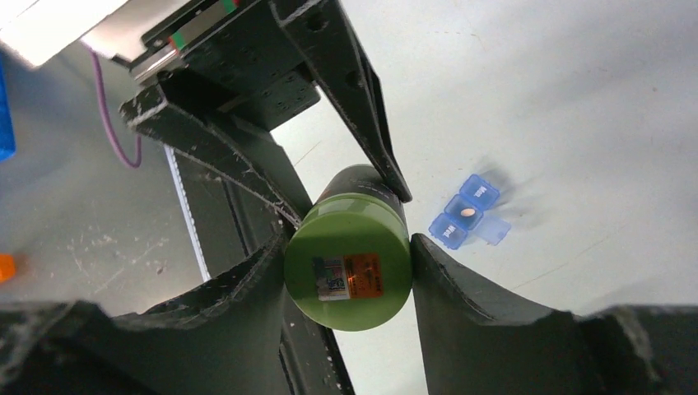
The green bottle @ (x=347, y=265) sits 21 millimetres from the gripper's fingertips.
